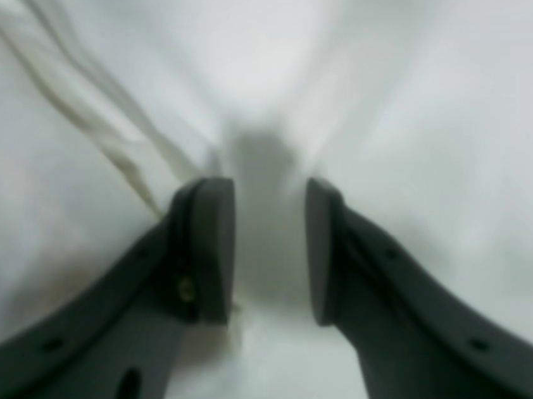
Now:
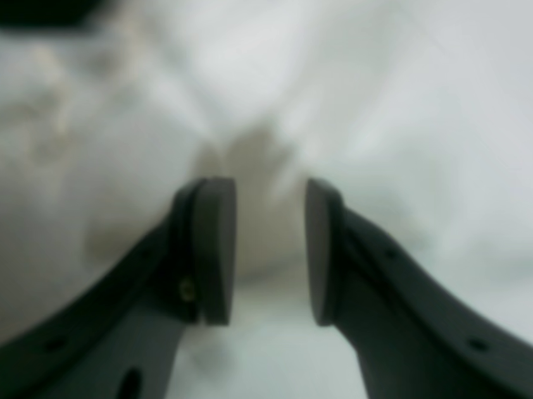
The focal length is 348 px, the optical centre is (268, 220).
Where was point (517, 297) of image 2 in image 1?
[292, 360]
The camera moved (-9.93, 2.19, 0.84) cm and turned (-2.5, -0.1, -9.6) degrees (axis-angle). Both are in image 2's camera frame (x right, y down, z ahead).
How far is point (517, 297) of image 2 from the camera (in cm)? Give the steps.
In image 1: (292, 360)
Lens distortion: small
With the camera's turn undone = (292, 360) rotated by (2.5, 0.1, 9.6) degrees = (270, 345)
Disparity in x = 270 - 517 = -247 px
Pixels from centre = 270 - 268 = 2 px
Depth = (focal length × move right - pixels from centre × move ahead) / disparity = (348 × (-9.93) - 2 × 0.84) / (-247) = (-3455.64 - 1.68) / (-247) = -3457.32 / (-247) = 14.0 cm
